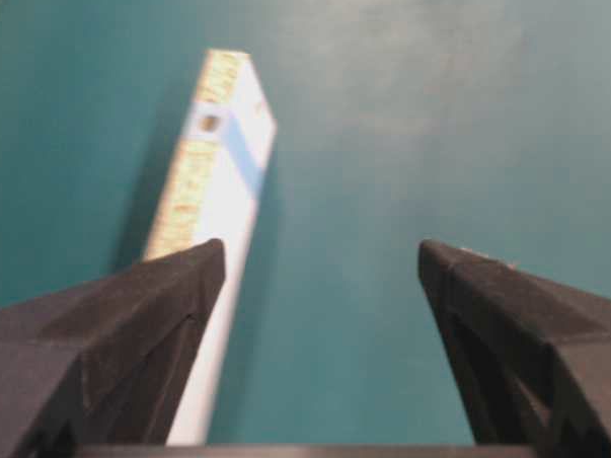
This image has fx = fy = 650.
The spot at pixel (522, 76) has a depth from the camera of twenty-nine centimetres.
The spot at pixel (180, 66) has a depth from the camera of thirty-three centimetres.
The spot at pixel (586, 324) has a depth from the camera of eight centimetres.
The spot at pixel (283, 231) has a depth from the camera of twenty-eight centimetres.
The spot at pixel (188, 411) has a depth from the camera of twenty-five centimetres.
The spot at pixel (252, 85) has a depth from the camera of twenty-seven centimetres.
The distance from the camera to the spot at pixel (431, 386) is twenty-five centimetres.
